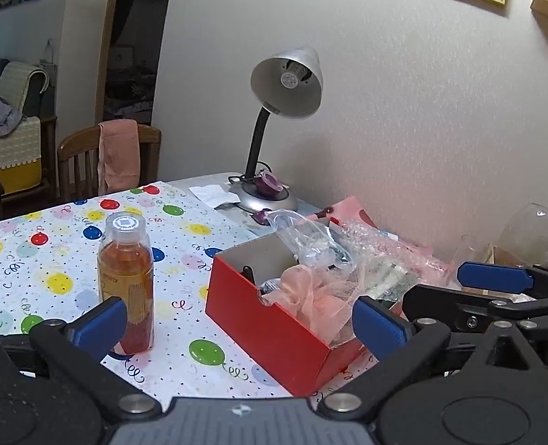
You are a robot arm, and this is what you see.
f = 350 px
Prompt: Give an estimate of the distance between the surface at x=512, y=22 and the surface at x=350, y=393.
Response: 85.1 cm

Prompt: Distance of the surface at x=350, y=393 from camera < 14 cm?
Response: yes

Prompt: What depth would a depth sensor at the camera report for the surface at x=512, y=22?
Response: 54.7 cm

